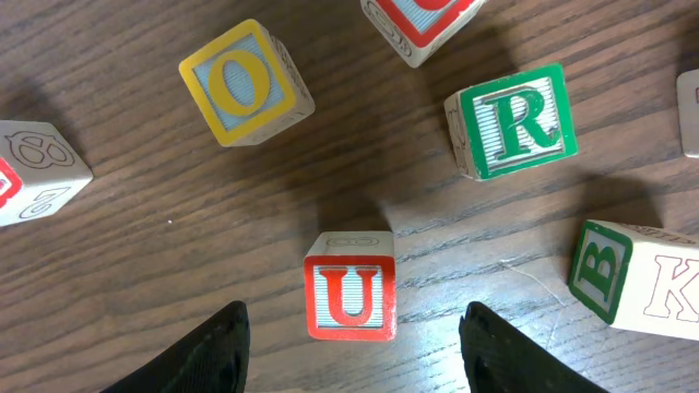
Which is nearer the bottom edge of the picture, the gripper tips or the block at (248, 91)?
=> the gripper tips
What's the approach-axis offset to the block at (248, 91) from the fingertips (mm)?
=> 43 mm
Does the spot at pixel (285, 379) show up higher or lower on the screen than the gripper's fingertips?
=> lower
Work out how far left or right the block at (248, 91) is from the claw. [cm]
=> 3.1 cm left
